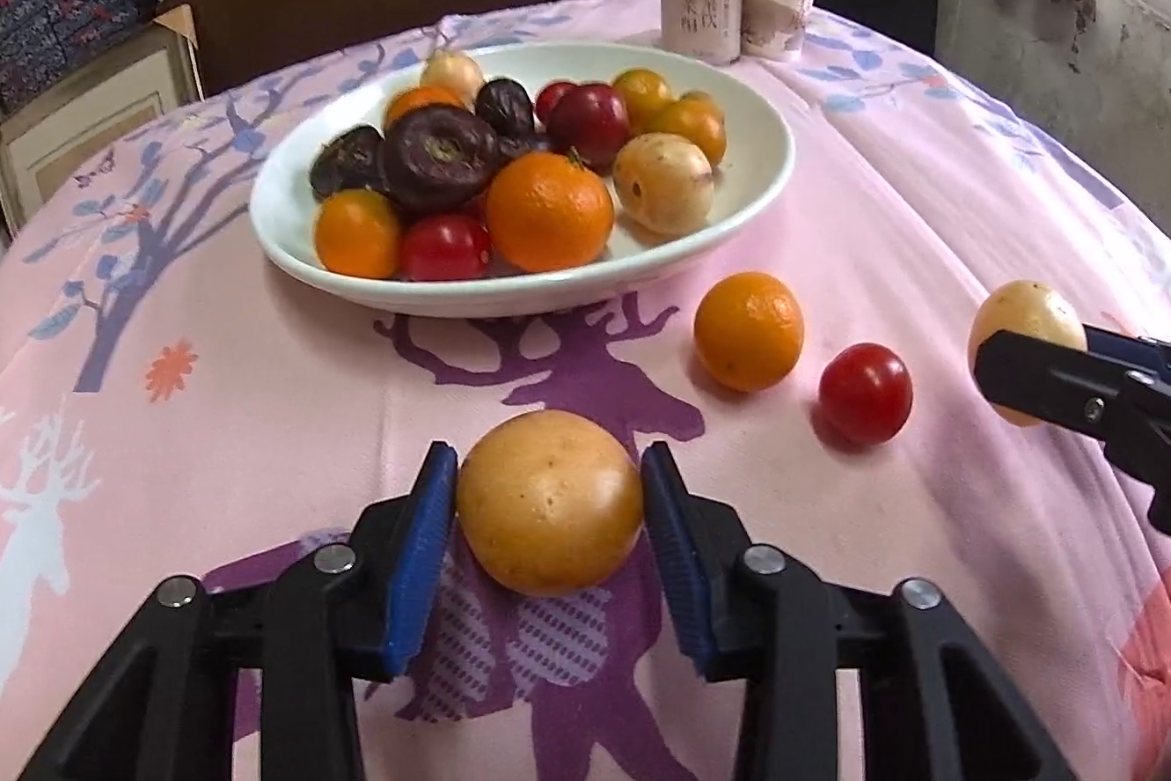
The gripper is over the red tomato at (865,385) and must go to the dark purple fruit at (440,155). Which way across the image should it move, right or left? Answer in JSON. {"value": "left"}
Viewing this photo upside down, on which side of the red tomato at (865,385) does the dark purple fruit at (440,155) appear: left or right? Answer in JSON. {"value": "right"}
